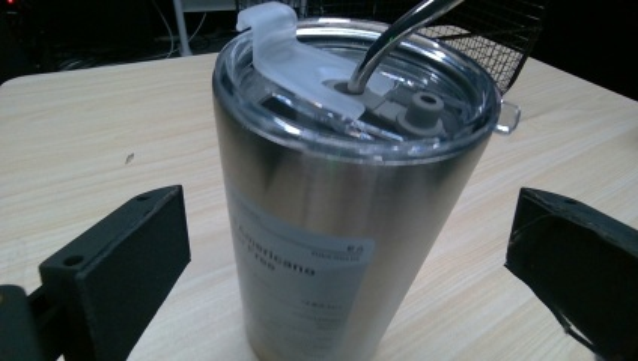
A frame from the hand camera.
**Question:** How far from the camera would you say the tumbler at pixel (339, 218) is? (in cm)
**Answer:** Approximately 9.3 cm.

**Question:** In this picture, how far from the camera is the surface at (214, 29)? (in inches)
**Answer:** Approximately 85.6 in.

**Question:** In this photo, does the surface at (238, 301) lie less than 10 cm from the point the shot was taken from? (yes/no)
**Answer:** No.

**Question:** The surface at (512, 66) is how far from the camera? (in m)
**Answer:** Approximately 0.482 m.

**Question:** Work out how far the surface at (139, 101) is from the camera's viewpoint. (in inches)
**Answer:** Approximately 15.3 in.

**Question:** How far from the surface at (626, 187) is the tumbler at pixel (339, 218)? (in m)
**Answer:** Approximately 0.408 m.

